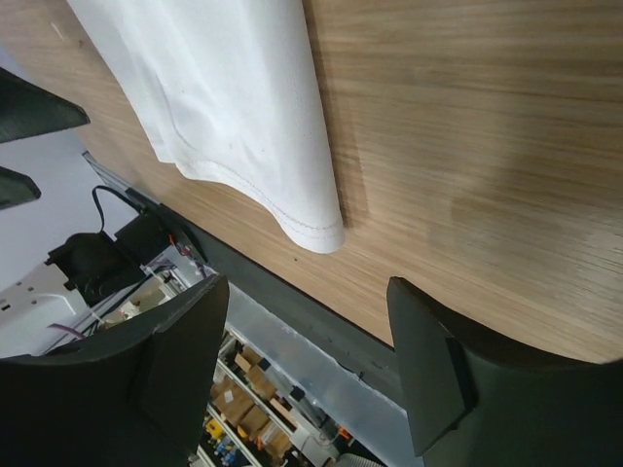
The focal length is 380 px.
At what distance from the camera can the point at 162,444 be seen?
0.085 meters

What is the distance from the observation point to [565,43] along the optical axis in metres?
0.077

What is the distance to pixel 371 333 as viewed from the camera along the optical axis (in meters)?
0.284

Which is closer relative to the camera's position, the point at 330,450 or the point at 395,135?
the point at 395,135

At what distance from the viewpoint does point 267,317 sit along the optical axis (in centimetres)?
50.2

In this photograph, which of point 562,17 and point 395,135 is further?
point 395,135

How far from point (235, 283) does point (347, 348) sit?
21.1 centimetres

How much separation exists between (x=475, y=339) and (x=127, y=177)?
0.587 m

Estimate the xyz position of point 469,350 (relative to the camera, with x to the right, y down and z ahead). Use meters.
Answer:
(0.030, 0.022, 0.072)

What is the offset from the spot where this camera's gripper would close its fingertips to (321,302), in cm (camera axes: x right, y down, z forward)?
(1.0, 4.0, 17.1)

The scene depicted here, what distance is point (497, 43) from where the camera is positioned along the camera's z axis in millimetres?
86

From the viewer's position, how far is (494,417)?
2.44 inches

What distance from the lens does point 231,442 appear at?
11.693 feet

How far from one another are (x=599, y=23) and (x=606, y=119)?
0.020 meters

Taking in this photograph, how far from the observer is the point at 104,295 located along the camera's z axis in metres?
0.483

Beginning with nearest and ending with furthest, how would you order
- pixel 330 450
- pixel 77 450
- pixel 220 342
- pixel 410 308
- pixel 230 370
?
1. pixel 77 450
2. pixel 410 308
3. pixel 220 342
4. pixel 330 450
5. pixel 230 370

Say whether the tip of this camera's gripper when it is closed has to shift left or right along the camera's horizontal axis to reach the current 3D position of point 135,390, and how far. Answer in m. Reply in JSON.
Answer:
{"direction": "left", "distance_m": 0.031}

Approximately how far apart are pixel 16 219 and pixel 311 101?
2.554 ft

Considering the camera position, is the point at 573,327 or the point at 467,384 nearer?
the point at 467,384

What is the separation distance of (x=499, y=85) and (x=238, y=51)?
9.1cm

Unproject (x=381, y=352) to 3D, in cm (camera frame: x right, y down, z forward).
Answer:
(5.2, 9.2, 29.3)

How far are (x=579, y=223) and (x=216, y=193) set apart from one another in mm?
260

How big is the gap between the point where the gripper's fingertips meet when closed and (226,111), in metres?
0.092

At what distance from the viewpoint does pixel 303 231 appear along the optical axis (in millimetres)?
186

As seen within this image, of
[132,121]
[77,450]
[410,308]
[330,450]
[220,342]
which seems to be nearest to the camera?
[77,450]

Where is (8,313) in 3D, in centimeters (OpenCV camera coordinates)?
(-34.3, 9.1, 42.4)

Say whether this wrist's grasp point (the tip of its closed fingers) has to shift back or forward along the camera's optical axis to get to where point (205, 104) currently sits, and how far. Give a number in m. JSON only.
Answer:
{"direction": "forward", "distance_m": 0.041}
